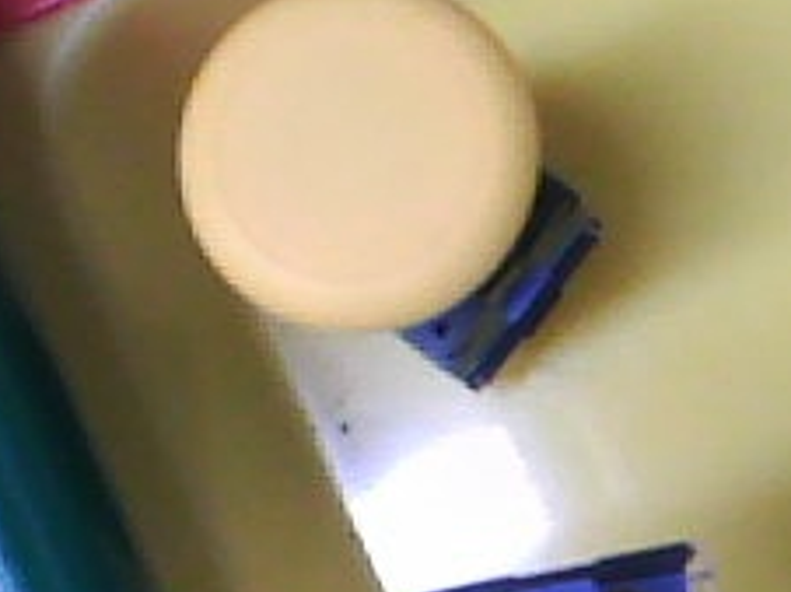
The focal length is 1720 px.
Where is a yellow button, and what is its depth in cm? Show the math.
Position in the image: (358, 166)
Edge pixels: (180, 152), (537, 152)
Size in the image = 537 - 180 = 357 px
True size ~ 3.8 cm
Depth = focal length * true size / size in the image = 1720 * 3.8 / 357 = 18.3 cm
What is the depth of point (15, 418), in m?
0.19
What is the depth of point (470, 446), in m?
0.26
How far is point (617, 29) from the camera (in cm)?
26.0
